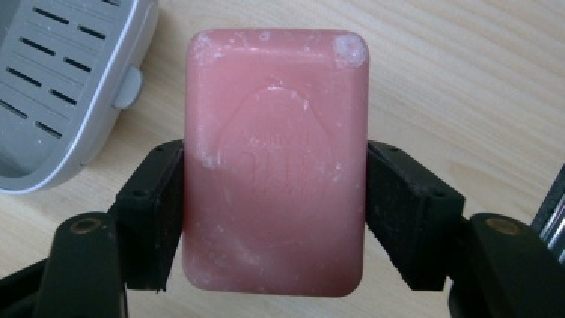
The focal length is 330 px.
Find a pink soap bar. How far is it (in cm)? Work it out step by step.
Position in the image: (274, 142)
Edges: (270, 293), (278, 29)
Size in pixels = √((278 − 270)² + (293 − 29)²) = 264 px
Real size ≈ 6.7 cm
Distance from the camera = focal length × real size / size in pixels = 330 × 6.7 / 264 = 8.4 cm
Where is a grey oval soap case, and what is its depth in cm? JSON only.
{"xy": [56, 35], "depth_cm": 15.6}
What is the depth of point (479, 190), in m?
0.189
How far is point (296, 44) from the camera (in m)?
0.080
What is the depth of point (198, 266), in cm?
8.4
